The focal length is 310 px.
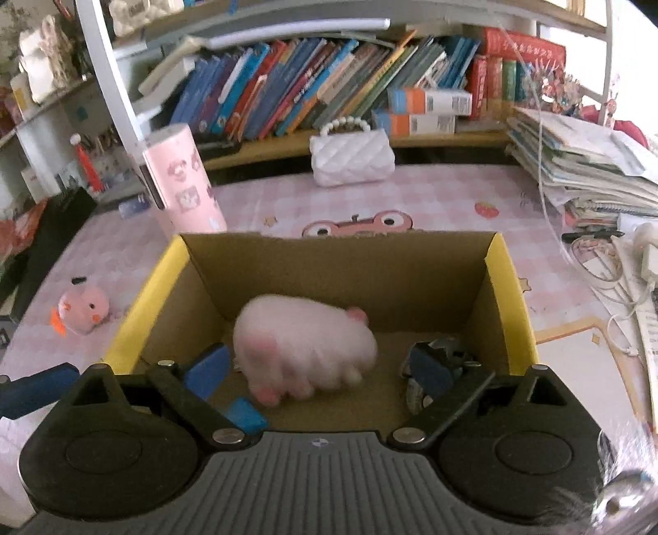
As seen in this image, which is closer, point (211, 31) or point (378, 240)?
point (378, 240)

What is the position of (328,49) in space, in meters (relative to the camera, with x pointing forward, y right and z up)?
(0.421, 0.017, 0.380)

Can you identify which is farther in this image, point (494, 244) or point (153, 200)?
point (153, 200)

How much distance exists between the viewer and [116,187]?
0.615m

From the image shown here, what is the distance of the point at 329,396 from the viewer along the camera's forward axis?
23.2cm

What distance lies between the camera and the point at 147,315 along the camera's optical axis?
0.186m

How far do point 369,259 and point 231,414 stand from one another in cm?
15.6

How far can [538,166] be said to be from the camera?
325mm

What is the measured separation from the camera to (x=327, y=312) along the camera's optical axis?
0.226 metres

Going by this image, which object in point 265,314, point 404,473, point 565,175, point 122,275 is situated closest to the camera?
point 404,473

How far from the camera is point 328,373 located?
0.205m

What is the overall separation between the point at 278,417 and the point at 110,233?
0.481 metres

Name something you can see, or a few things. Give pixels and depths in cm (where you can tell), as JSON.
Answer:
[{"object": "pink cylinder", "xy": [181, 181], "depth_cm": 31.9}, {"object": "pink plush pig", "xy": [304, 350], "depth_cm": 19.9}, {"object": "small grey toy", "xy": [448, 353]}, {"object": "white quilted purse", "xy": [350, 159], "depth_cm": 42.3}, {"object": "small pink chick plush", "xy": [85, 309], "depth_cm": 30.0}]

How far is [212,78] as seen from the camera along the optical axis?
1.496 feet

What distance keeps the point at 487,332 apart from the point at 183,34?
0.667 metres

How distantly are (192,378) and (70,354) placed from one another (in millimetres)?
355

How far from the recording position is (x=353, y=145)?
1.416 feet

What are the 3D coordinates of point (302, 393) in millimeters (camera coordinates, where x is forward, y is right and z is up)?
(215, -12, -88)
